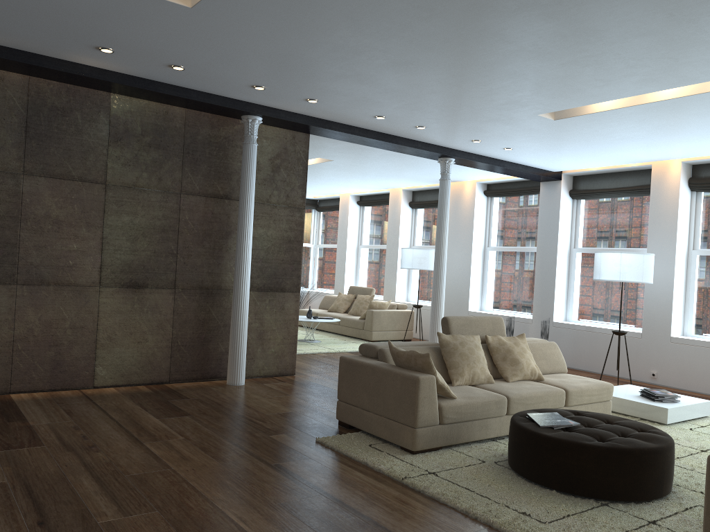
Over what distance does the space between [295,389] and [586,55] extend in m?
4.22

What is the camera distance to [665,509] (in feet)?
12.0

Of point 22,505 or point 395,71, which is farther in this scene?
point 395,71

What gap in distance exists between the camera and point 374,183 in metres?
12.1

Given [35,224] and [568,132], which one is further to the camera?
[568,132]

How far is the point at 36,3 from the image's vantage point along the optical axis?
4150 millimetres

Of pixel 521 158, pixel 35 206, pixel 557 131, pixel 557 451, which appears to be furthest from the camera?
pixel 521 158

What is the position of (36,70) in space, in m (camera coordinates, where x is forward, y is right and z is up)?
(5.37, -2.78, 1.71)

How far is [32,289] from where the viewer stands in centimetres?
566

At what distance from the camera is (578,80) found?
200 inches

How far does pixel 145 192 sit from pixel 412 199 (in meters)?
7.45

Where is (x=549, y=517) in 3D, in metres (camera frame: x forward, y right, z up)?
(3.42, 1.08, -1.40)

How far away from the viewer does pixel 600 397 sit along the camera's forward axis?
5773 millimetres

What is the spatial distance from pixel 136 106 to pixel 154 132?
30 cm

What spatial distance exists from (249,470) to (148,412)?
168cm

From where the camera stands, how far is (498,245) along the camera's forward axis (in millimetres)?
11065

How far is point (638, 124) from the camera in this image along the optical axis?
6362 mm

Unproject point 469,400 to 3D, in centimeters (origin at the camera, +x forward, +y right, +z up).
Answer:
(475, 88, -104)

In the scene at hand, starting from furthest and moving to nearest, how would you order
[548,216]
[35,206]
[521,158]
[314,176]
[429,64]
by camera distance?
1. [314,176]
2. [548,216]
3. [521,158]
4. [35,206]
5. [429,64]

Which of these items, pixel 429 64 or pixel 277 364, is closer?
pixel 429 64

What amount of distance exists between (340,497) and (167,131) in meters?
4.31

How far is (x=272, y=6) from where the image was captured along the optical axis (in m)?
3.98

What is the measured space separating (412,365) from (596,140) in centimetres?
419
